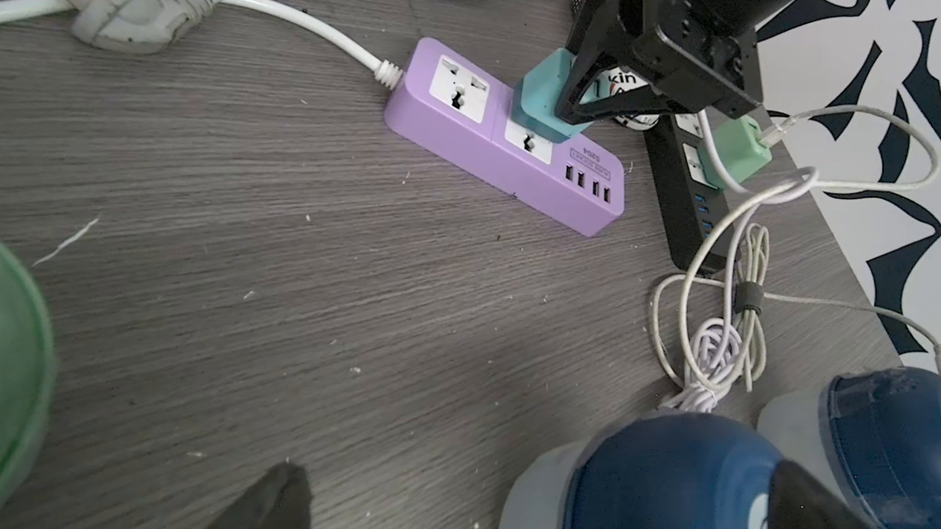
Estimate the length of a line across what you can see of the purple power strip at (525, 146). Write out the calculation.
True span ≈ 15.6 cm
Edge pixels: (403, 79), (622, 200)
Span in pixels = √((622 - 403)² + (200 - 79)²) = 250 px
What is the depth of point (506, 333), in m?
0.273
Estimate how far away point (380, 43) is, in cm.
31.3
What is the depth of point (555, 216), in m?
0.325
